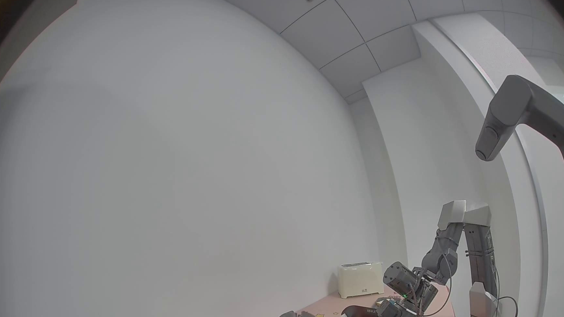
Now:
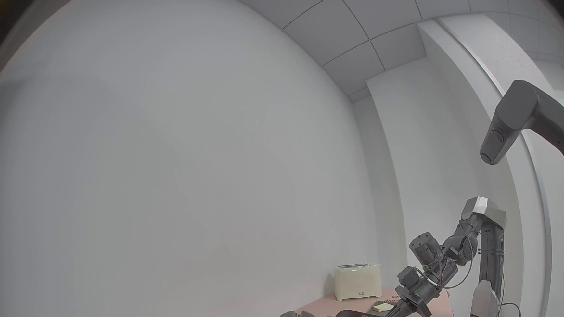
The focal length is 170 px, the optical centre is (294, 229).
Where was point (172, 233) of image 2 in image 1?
[186, 237]
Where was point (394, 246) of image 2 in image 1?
[395, 245]
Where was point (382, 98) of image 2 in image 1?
[378, 99]
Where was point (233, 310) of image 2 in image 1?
[245, 310]
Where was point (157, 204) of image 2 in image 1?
[171, 210]
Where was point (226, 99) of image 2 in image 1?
[231, 106]
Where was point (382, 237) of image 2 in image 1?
[382, 237]
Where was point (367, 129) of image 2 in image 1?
[365, 130]
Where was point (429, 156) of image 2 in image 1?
[426, 156]
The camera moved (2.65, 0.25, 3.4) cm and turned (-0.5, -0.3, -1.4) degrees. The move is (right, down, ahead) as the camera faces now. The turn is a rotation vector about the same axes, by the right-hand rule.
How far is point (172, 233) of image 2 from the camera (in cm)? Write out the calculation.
Match in image 1: (186, 237)
Lens distortion: too large to triangulate
Estimated depth ≈ 39.6 cm
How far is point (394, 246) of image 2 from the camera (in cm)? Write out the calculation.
Match in image 1: (395, 245)
Lens distortion: too large to triangulate
Estimated depth ≈ 159.5 cm
